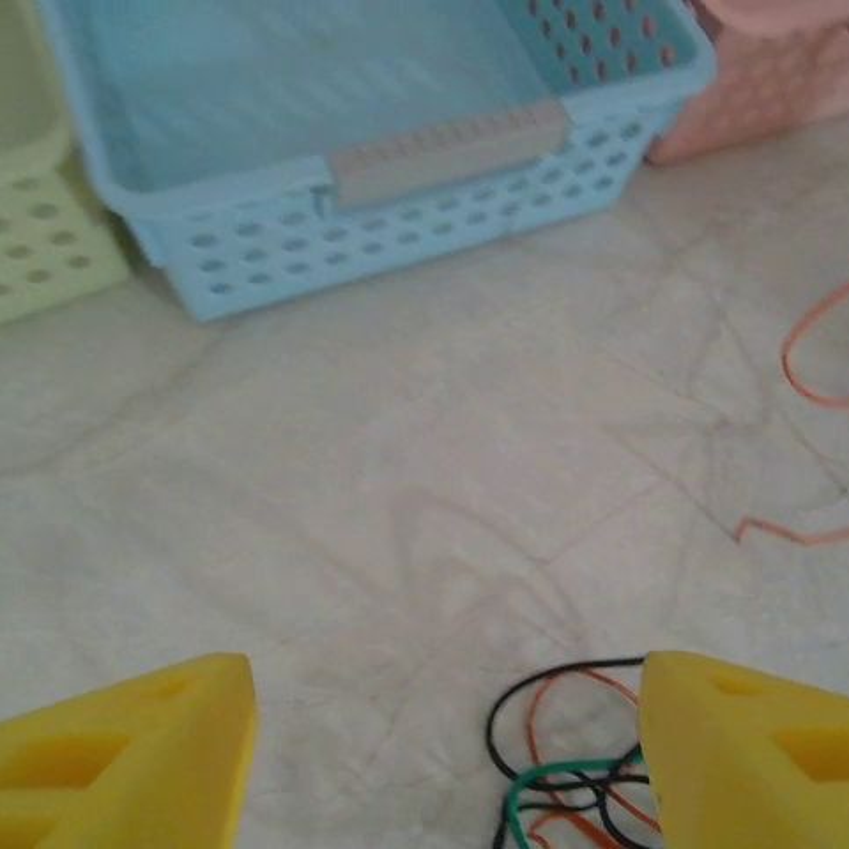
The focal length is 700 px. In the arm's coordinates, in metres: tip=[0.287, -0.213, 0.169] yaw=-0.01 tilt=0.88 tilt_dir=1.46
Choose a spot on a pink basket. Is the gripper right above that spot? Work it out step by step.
Pink basket: pixel (798, 62)
Going straight down, the gripper lands at: (390, 716)
Gap right in the picture ≈ 0.160 m
Gap up in the picture ≈ 0.247 m
Picture right, in the arm's axes = (cos(yaw), sin(yaw)) = (cos(-0.01), sin(-0.01)) = (1.000, -0.010)
Picture up, in the arm's axes = (-sin(yaw), cos(yaw)) = (0.010, 1.000)
Move = gap right × picture right + gap up × picture up = 0.160 × (1.000, -0.010) + 0.247 × (0.010, 1.000) = (0.162, 0.245) m
New position = tip + move = (0.287, -0.213) + (0.162, 0.245) = (0.449, 0.032) m
Length of the move = √(0.162² + 0.245²) = 0.294 m
Lined up (within 0.02 m)? 0.294 ≥ 0.02, so no
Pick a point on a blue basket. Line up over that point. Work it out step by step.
Blue basket: pixel (358, 177)
Going straight down, the gripper lands at: (390, 716)
Gap right in the picture ≈ -0.017 m
Gap up in the picture ≈ 0.146 m
Picture right, in the arm's axes = (cos(yaw), sin(yaw)) = (cos(-0.01), sin(-0.01)) = (1.000, -0.010)
Picture up, in the arm's axes = (-sin(yaw), cos(yaw)) = (0.010, 1.000)
Move = gap right × picture right + gap up × picture up = -0.017 × (1.000, -0.010) + 0.146 × (0.010, 1.000) = (-0.016, 0.146) m
New position = tip + move = (0.287, -0.213) + (-0.016, 0.146) = (0.271, -0.067) m
Length of the move = √((-0.016)² + 0.146²) = 0.147 m
Lined up already (within 0.02 m)? 0.147 ≥ 0.02, so no
